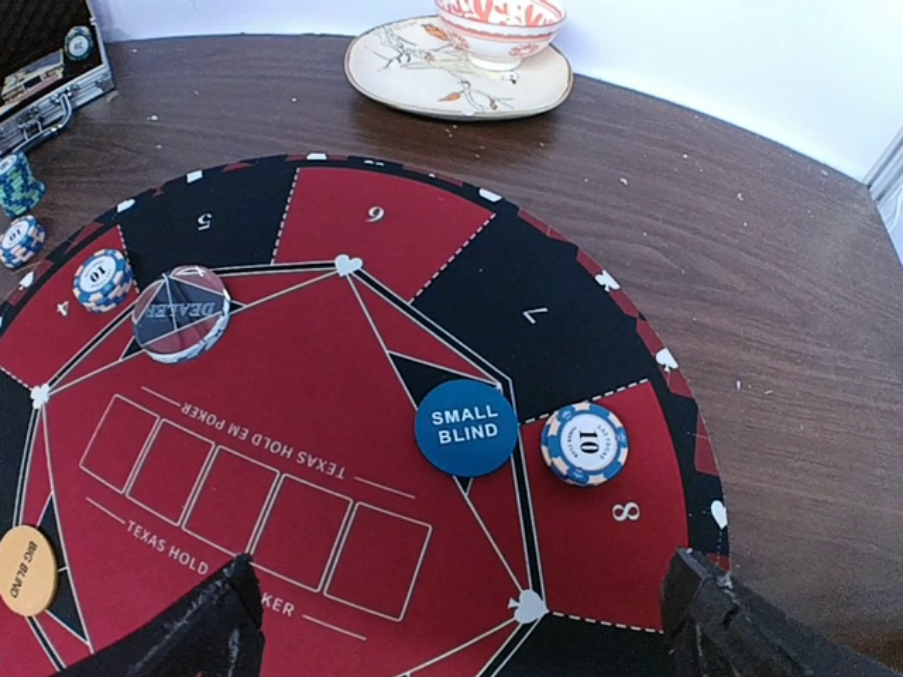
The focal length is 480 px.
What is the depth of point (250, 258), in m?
0.266
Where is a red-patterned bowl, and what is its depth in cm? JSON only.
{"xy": [500, 31], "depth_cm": 32.4}
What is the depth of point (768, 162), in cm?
38.3
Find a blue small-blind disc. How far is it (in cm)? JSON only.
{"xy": [466, 423], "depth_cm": 22.2}
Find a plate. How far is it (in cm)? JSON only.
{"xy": [402, 64], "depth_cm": 38.4}
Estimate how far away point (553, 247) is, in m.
0.288
